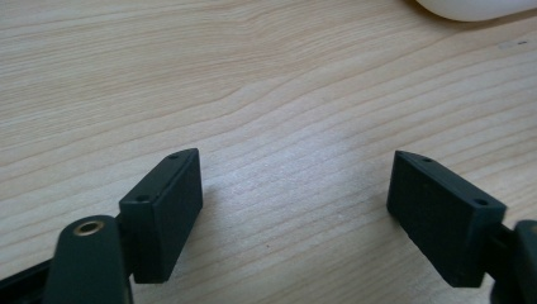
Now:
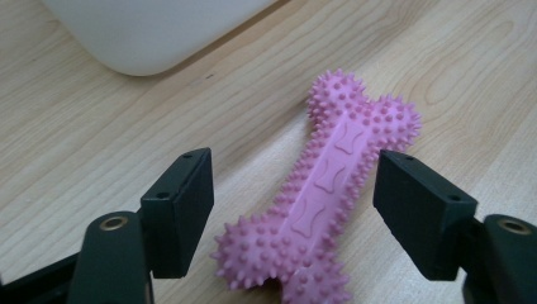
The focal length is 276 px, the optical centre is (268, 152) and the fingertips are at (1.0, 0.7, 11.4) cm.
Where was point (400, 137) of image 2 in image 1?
out of view
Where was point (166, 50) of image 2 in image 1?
out of view
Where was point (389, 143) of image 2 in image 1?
out of view
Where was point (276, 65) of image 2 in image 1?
out of view
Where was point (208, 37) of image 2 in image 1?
out of view
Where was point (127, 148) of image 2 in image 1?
[430, 83]
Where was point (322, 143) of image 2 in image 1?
out of view
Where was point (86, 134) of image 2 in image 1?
[382, 57]
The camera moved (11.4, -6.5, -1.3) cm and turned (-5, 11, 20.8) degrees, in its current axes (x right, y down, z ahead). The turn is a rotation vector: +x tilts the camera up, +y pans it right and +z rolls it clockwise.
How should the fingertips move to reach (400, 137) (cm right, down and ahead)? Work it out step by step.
Same point in image 1: out of view, so can't triangulate
Estimated depth: about 12.9 cm
Right of the camera = (x - centre x) * depth / focal length = (400 - 268) * 12.9 / 276 = 6.2 cm
Down from the camera = (y - centre y) * depth / focal length = (137 - 152) * 12.9 / 276 = -0.7 cm
Offset = (right, down, depth) - fingertips = (6.2, -0.7, 12.9) - (1.0, 0.7, 11.4) = (5.2, -1.4, 1.5) cm
Between the fingers? no
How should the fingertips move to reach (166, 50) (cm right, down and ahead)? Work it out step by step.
Same point in image 1: out of view, so can't triangulate
Estimated depth: about 15.6 cm
Right of the camera = (x - centre x) * depth / focal length = (166 - 268) * 15.6 / 276 = -5.8 cm
Down from the camera = (y - centre y) * depth / focal length = (50 - 152) * 15.6 / 276 = -5.8 cm
Offset = (right, down, depth) - fingertips = (-5.8, -5.8, 15.6) - (1.0, 0.7, 11.4) = (-6.8, -6.5, 4.2) cm
Between the fingers? no
